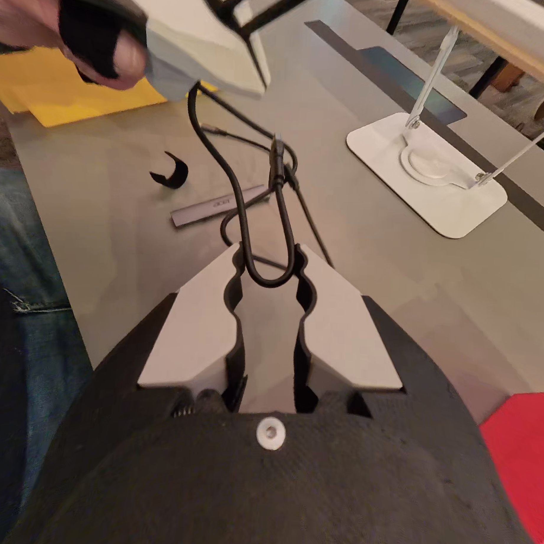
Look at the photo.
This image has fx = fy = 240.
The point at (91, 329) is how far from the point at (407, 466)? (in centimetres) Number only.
25.8

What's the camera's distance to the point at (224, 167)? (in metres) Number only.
0.167

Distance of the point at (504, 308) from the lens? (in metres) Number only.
0.288

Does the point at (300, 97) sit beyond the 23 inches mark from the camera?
no

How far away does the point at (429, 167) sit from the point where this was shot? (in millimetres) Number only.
359

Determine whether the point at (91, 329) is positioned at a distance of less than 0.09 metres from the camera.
no

